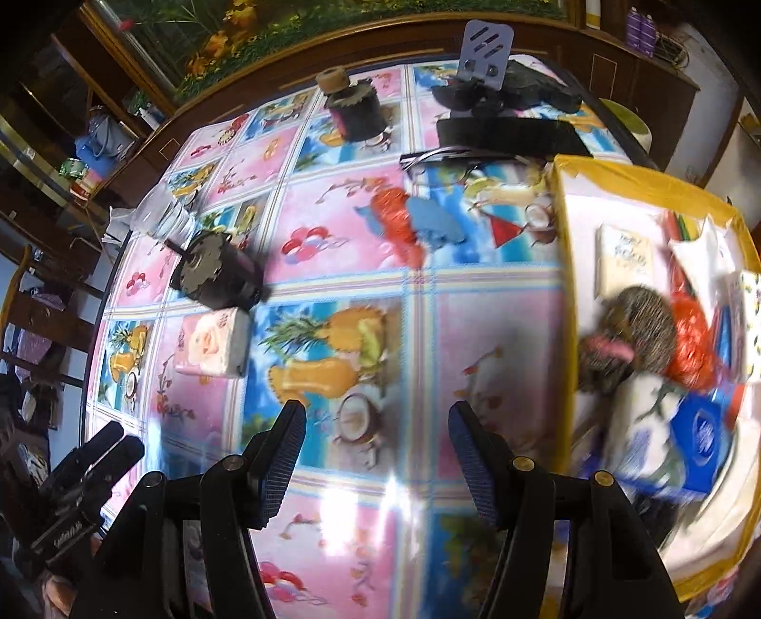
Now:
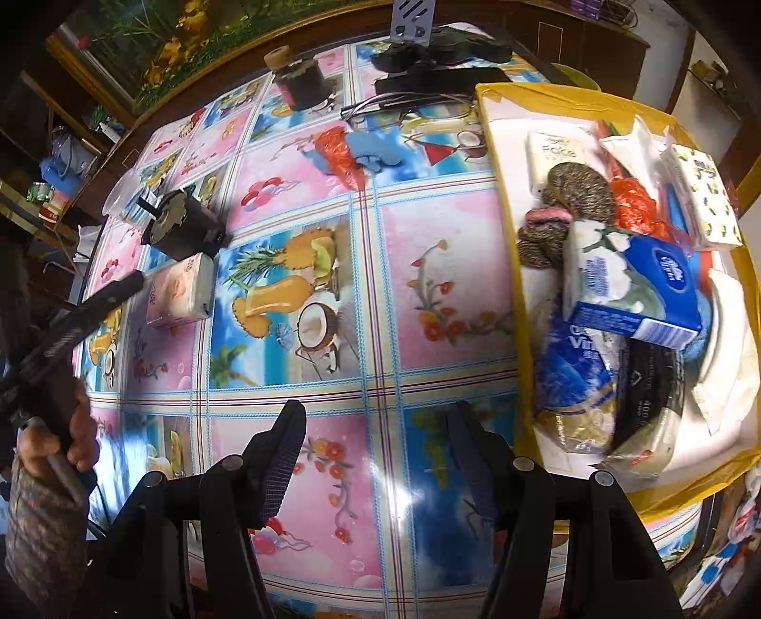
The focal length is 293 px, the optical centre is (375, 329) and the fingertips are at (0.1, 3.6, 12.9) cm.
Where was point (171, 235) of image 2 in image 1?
[204, 288]
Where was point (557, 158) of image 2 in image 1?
[627, 266]
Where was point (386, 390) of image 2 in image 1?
[420, 494]
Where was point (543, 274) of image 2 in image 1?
[591, 398]
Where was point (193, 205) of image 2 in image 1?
[229, 254]
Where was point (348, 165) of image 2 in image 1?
[406, 237]
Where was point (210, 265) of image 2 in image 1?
[245, 321]
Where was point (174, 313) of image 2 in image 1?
[205, 369]
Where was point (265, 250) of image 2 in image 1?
[307, 319]
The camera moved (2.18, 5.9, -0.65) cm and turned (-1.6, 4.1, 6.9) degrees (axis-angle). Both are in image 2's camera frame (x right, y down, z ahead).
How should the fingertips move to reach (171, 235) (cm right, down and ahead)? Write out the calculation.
Same point in image 1: (204, 288)
Lens distortion: too large to triangulate
Estimated depth ≈ 19.4 cm
Right of the camera ≈ -17.3 cm
Down from the camera ≈ -7.9 cm
Offset = (right, down, depth) - fingertips = (-17.3, -7.9, 19.4) - (0.1, 3.6, 12.9) = (-17.4, -11.5, 6.5) cm
Is that point where the fingertips would close? no
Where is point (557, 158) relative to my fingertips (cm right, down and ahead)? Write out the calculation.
Same point in image 1: (627, 266)
Lens distortion: too large to triangulate
Estimated depth ≈ 15.9 cm
Right of the camera ≈ 13.5 cm
Down from the camera ≈ -12.7 cm
Offset = (right, down, depth) - fingertips = (13.5, -12.7, 15.9) - (0.1, 3.6, 12.9) = (13.4, -16.3, 3.0) cm
Is that point where the fingertips would close? no
